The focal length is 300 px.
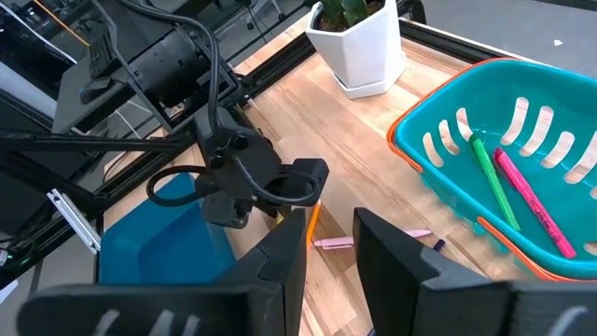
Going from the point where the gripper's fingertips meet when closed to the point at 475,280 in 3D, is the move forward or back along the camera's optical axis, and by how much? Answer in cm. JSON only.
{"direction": "back", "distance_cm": 4.9}

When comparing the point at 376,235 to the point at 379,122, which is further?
the point at 379,122

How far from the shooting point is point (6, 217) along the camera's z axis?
2448 millimetres

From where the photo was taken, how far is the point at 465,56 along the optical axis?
0.484m

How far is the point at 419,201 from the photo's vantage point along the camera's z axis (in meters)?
0.385

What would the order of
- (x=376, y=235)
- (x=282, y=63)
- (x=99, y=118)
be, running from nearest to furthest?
1. (x=376, y=235)
2. (x=282, y=63)
3. (x=99, y=118)

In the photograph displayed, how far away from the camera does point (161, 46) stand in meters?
0.259

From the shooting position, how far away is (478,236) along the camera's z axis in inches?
13.09

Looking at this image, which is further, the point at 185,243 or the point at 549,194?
the point at 185,243

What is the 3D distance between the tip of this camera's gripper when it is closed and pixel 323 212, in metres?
0.330

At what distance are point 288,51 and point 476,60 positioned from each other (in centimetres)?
41.3

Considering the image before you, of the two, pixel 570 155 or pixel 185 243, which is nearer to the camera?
pixel 570 155

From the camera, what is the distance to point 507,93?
1.136ft

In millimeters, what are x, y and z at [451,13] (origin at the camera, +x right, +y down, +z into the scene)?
(998, -1043, 2022)

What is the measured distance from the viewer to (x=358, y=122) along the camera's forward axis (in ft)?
1.675

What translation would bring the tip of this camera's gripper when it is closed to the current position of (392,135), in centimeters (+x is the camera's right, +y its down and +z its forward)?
(9.0, -5.6, 23.7)

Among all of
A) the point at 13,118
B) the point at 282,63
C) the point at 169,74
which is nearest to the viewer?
the point at 169,74

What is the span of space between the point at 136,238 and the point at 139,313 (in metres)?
0.592

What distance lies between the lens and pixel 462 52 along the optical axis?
48.6 cm

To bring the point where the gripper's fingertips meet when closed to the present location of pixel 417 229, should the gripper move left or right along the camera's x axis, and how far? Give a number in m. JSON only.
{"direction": "right", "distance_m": 0.127}

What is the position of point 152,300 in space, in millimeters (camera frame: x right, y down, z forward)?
(-17, 15, 34)

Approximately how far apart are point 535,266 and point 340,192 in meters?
0.253

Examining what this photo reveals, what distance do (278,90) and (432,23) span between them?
1.845m

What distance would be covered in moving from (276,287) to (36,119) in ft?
11.192

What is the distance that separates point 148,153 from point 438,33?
2.173 ft

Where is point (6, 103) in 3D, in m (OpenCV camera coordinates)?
(-2.384, -0.521, 2.403)

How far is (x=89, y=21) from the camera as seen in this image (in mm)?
3146
